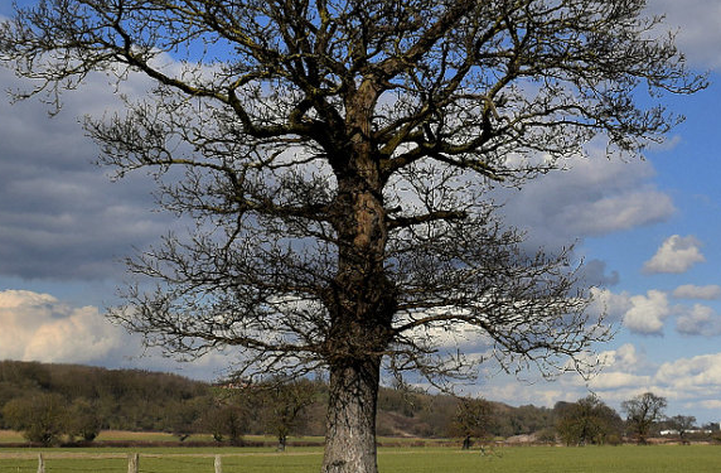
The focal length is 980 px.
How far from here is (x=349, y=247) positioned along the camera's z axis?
16055mm

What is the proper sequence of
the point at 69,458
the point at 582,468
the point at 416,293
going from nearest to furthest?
the point at 416,293, the point at 582,468, the point at 69,458

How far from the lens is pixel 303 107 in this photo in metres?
16.4

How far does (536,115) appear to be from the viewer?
641 inches

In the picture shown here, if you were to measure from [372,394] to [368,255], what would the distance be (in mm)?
2367

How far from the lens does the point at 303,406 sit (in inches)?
648

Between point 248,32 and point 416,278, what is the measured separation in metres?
4.78

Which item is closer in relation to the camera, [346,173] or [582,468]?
[346,173]

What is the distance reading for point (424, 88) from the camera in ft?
52.4

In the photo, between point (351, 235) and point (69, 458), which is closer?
point (351, 235)

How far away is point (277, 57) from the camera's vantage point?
16.0 metres

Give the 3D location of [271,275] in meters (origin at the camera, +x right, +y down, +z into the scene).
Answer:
(-1.36, 0.60, 15.87)

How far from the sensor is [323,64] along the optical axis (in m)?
15.8

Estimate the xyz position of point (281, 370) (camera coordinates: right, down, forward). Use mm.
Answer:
(-1220, 2133, 16215)

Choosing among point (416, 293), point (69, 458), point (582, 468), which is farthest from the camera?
point (69, 458)

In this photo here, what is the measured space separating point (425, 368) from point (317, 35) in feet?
18.5

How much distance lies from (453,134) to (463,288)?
8.95 feet

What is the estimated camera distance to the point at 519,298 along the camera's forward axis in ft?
51.3

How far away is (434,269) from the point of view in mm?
15669

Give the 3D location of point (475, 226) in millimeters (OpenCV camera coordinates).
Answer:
(1903, -172, 16038)

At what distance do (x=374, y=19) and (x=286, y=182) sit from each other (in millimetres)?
3049

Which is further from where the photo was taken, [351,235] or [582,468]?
[582,468]

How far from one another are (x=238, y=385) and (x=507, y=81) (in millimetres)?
6555
